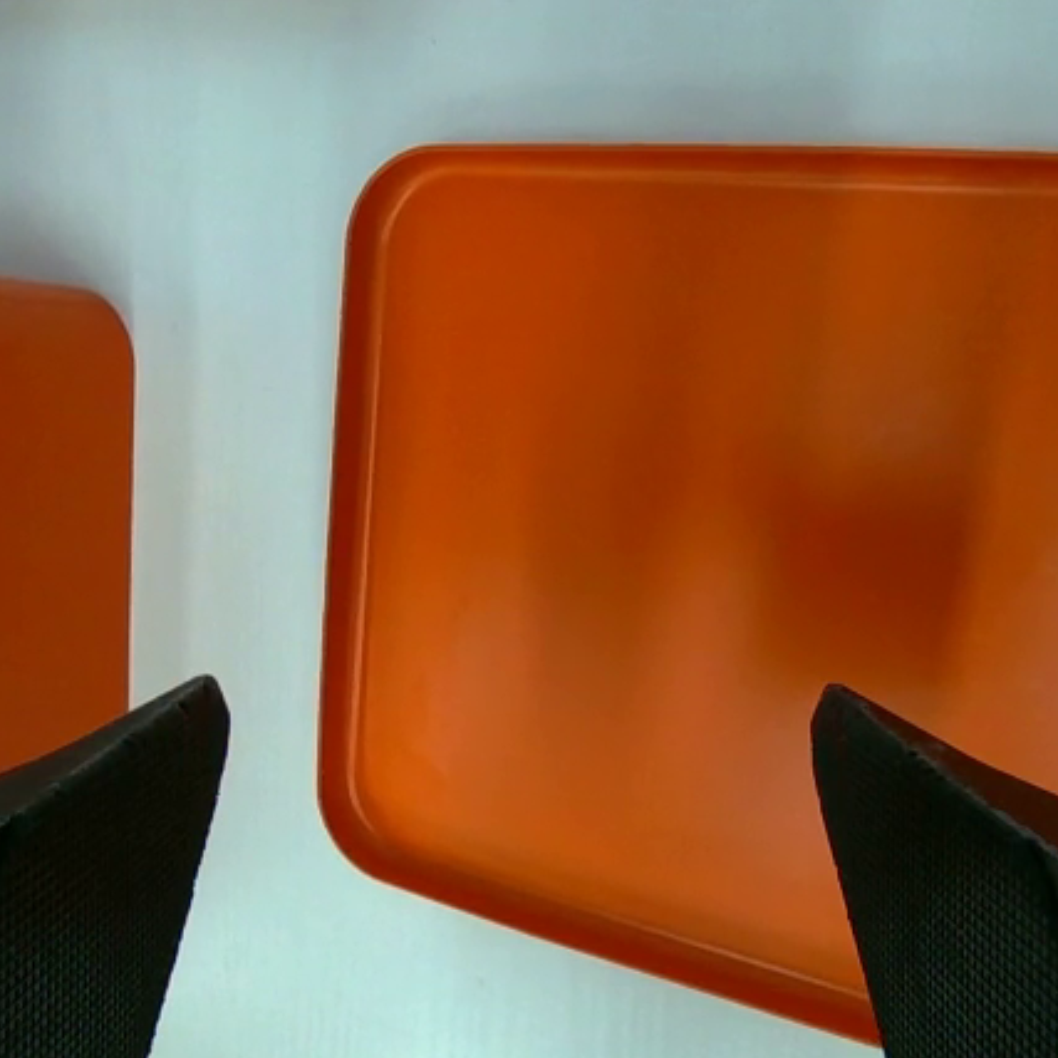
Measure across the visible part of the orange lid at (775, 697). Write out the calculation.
True span: about 19.1 cm
Endpoints: (756, 1007), (810, 147)
Span in the image = sqrt((810 - 756)^2 + (1007 - 147)^2) = 862 px
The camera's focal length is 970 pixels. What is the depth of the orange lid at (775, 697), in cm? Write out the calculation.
Distance = focal length * true span / span in the image = 970 * 19.1 / 862 = 21.5 cm
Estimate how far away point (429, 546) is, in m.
0.248
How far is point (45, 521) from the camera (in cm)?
26.0
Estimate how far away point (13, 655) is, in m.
0.258
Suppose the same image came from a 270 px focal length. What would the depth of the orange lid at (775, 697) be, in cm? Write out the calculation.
Distance = focal length * true span / span in the image = 270 * 19.1 / 862 = 6.0 cm
